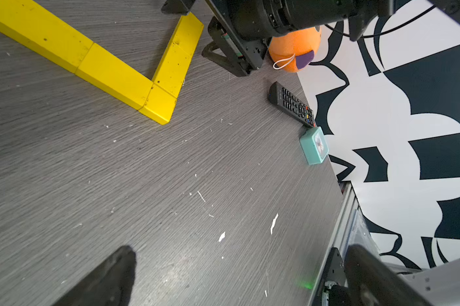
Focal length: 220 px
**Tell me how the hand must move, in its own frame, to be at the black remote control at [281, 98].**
It's 0.086m right, 0.040m down and 0.337m forward.

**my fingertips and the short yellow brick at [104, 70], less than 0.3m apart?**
yes

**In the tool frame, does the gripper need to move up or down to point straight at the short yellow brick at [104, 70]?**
The gripper should go up.

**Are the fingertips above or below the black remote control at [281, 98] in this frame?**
The fingertips appear below the black remote control at [281, 98] in the frame.

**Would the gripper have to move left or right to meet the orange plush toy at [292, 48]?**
Hmm, right.

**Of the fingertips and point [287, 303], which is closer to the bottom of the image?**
Point [287, 303] is nearer the bottom of the image than the fingertips.

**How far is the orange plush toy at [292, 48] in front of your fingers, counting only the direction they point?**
It's 0.335m.

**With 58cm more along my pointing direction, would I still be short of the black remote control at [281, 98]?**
no

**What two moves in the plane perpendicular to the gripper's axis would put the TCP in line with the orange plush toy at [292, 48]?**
The gripper should go 0.097m right and 0.042m up.

